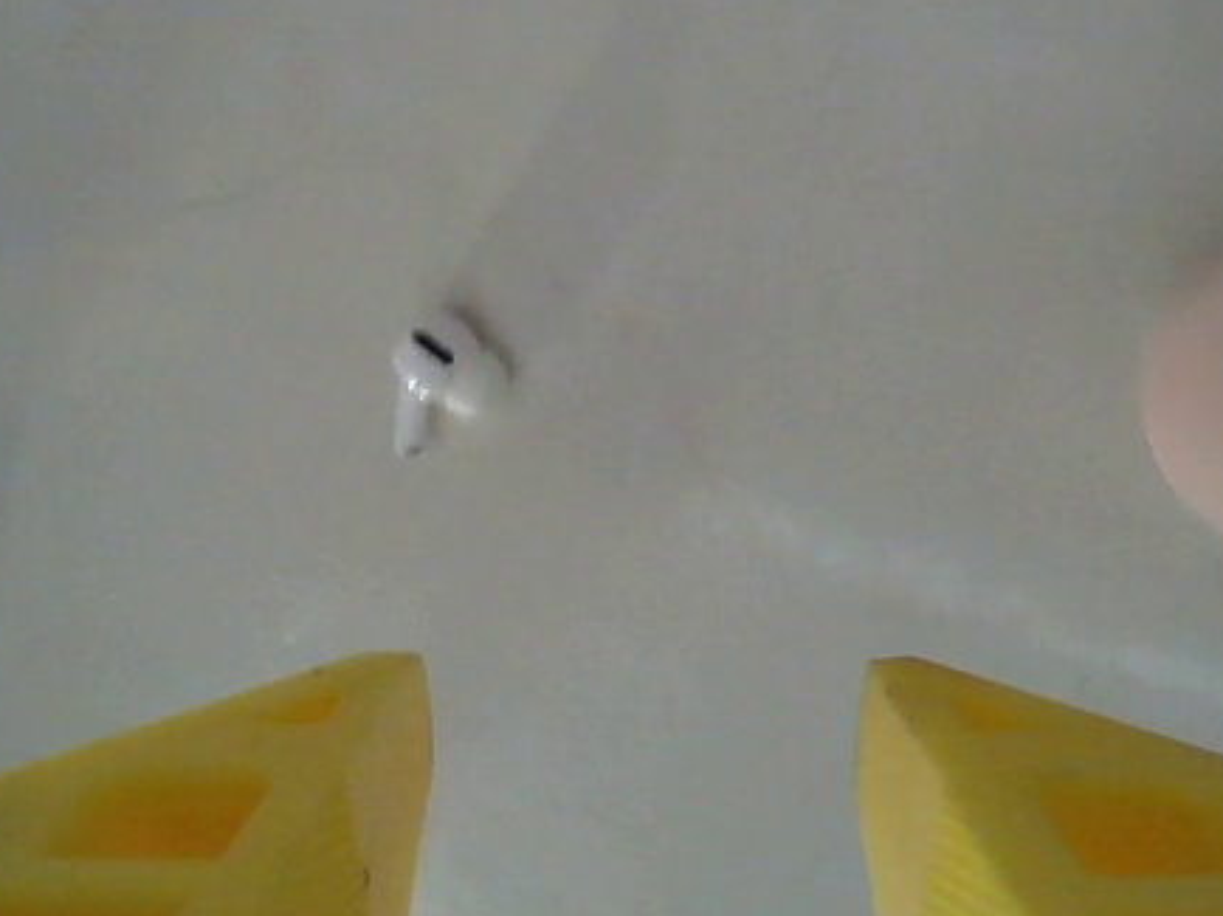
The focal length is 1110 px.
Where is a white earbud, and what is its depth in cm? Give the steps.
Location: (449, 373)
Edges: (404, 337), (454, 415)
Size in pixels = √((454 − 404)² + (415 − 337)²) = 93 px
True size ≈ 1.7 cm
Distance from the camera = focal length × true size / size in pixels = 1110 × 1.7 / 93 = 20.3 cm
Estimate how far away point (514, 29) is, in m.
0.190
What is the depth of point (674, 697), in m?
0.210
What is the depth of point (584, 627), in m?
0.217
